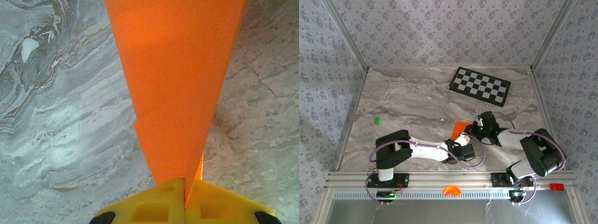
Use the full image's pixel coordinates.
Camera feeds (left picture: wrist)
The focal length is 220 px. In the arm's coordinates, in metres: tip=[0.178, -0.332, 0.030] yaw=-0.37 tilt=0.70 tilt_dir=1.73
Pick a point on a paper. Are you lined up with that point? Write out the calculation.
Paper: at (176, 69)
Going straight down, the gripper lands at: (195, 184)
Offset right in the image: about -0.008 m
Offset up in the image: about 0.058 m
Image right, in the arm's axes = (cos(yaw), sin(yaw)) = (cos(-0.37), sin(-0.37)) = (0.932, -0.362)
Image up, in the arm's axes = (-sin(yaw), cos(yaw)) = (0.362, 0.932)
Move = offset right * image right + offset up * image up = -0.008 * (0.932, -0.362) + 0.058 * (0.362, 0.932) = (0.014, 0.057) m
Goal = tip + move = (0.178, -0.332) + (0.014, 0.057) = (0.192, -0.275) m
Distance to move = sqrt(0.014^2 + 0.057^2) = 0.059 m
Lined up (within 0.02 m)? 0.059 >= 0.02, so no
